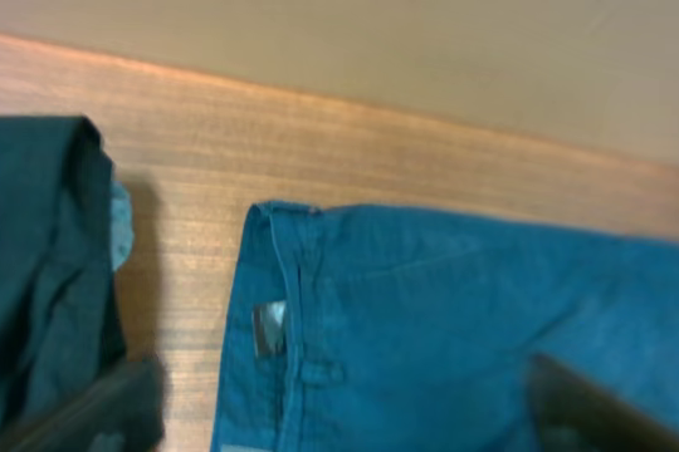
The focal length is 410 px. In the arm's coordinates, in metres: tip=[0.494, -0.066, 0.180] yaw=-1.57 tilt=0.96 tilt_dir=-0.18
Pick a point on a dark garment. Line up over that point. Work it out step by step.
Dark garment: at (32, 334)
Going straight down, the gripper lands at: (269, 413)
Offset right in the image ≈ -0.125 m
Offset up in the image ≈ 0.031 m
Image right, in the arm's axes = (cos(yaw), sin(yaw)) = (cos(-1.57), sin(-1.57)) = (0.001, -1.000)
Image up, in the arm's axes = (-sin(yaw), cos(yaw)) = (1.000, 0.001)
Move = offset right × image right + offset up × image up = -0.125 × (0.001, -1.000) + 0.031 × (1.000, 0.001) = (0.031, 0.125) m
Goal = tip + move = (0.494, -0.066) + (0.031, 0.125) = (0.525, 0.059) m
Distance to move = √(0.031² + 0.125²) = 0.129 m
Lined up to begin with (within 0.02 m)? 0.129 ≥ 0.02, so no
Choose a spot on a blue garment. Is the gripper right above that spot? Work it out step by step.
Blue garment: at (431, 294)
Going straight down, the gripper lands at: (269, 413)
Offset right in the image ≈ 0.120 m
Offset up in the image ≈ 0.088 m
Image right, in the arm's axes = (cos(yaw), sin(yaw)) = (cos(-1.57), sin(-1.57)) = (0.001, -1.000)
Image up, in the arm's axes = (-sin(yaw), cos(yaw)) = (1.000, 0.001)
Move = offset right × image right + offset up × image up = 0.120 × (0.001, -1.000) + 0.088 × (1.000, 0.001) = (0.088, -0.120) m
Goal = tip + move = (0.494, -0.066) + (0.088, -0.120) = (0.582, -0.186) m
Distance to move = √(0.088² + (-0.120)²) = 0.149 m
Lined up (within 0.02 m)? 0.149 ≥ 0.02, so no
